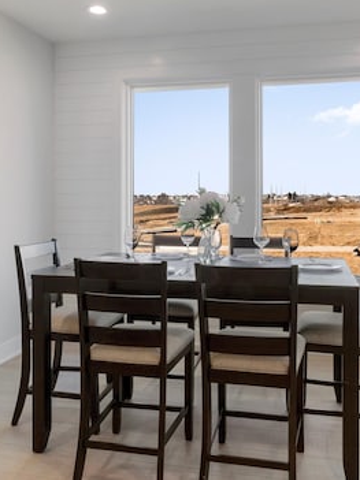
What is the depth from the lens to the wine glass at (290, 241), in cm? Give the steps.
Edges: (289, 228), (291, 257)
Real size across the view ~ 18.1 cm
Size in pixels = sqrt((291 - 289)**2 + (257 - 228)**2) = 29 px
Focal length ~ 480 px
Depth = focal length * real size / size in pixels = 480 * 18.1 / 29 = 299.6 cm
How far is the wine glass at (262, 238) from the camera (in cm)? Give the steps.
Edges: (256, 224), (264, 255)
Real size across the view ~ 19.9 cm
Size in pixels = sqrt((264 - 256)**2 + (255 - 224)**2) = 32 px
Depth = focal length * real size / size in pixels = 480 * 19.9 / 32 = 298.5 cm
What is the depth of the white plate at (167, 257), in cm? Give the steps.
Edges: (153, 257), (185, 257)
Real size across the view ~ 20.5 cm
Size in pixels = 185 - 153 = 32 px
Depth = focal length * real size / size in pixels = 480 * 20.5 / 32 = 307.5 cm
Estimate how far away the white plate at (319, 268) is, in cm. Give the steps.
Edges: (298, 267), (340, 269)
Real size across the view ~ 24.1 cm
Size in pixels = sqrt((340 - 298)**2 + (269 - 267)**2) = 42 px
Depth = focal length * real size / size in pixels = 480 * 24.1 / 42 = 275.4 cm
